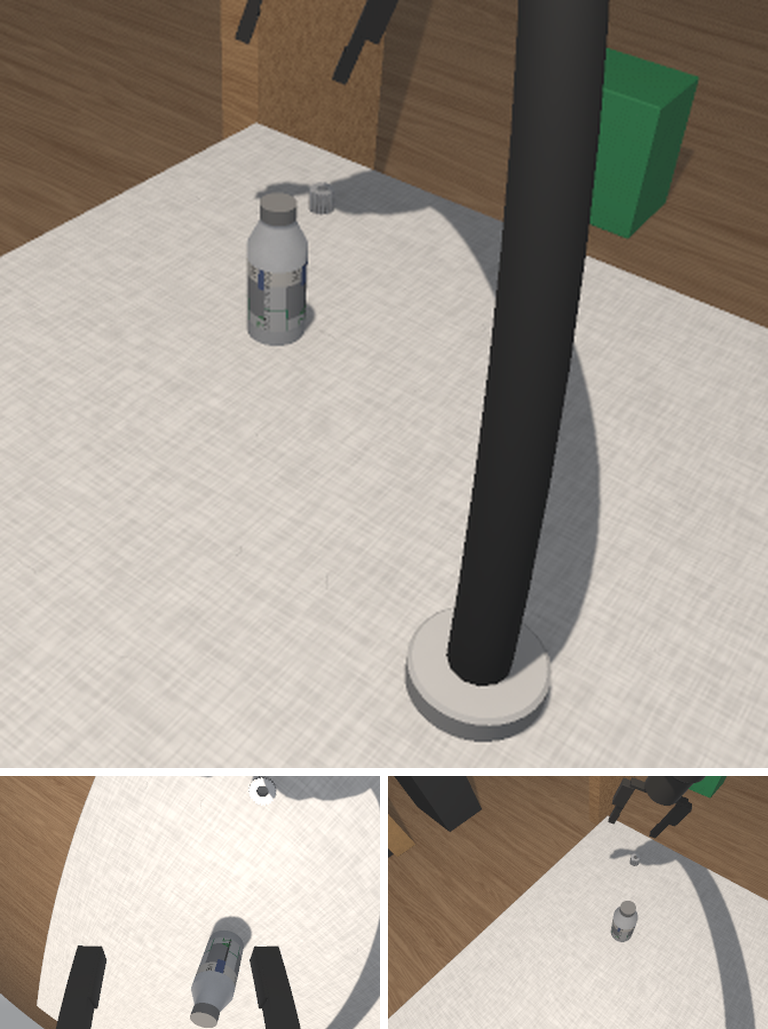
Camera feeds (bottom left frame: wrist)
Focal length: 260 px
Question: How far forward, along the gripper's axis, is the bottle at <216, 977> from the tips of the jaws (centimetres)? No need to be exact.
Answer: Around 7 centimeters.

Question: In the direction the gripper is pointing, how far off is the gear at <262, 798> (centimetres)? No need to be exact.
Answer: Around 15 centimeters.

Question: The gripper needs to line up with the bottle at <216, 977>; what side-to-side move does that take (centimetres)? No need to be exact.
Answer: 4 centimeters to the right.

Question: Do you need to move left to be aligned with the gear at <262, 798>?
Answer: No.

